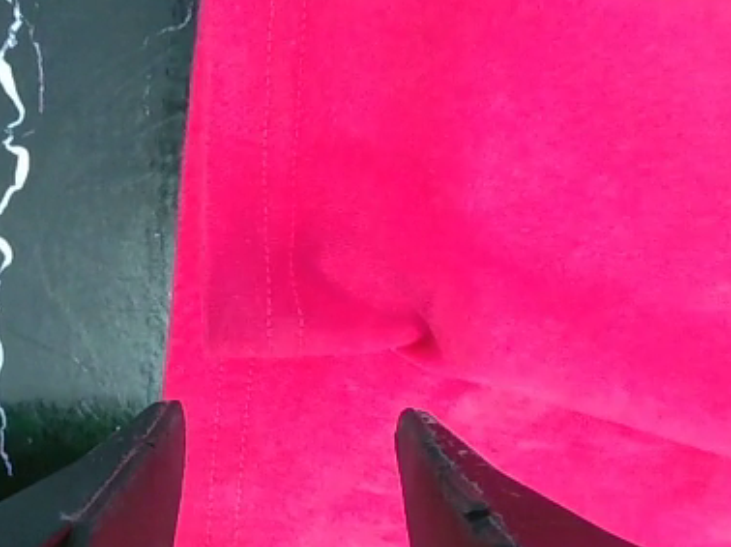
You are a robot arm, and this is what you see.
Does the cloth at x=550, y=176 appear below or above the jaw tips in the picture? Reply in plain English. The cloth at x=550, y=176 appears above the jaw tips in the picture.
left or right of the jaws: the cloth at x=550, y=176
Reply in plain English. Horizontally, the cloth at x=550, y=176 is offset from the gripper to the right.
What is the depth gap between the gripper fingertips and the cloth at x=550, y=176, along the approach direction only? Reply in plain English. Along the tool axis, the cloth at x=550, y=176 sits beyond the tool tip by 45 millimetres.
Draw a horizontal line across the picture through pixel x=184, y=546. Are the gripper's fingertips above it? Yes.
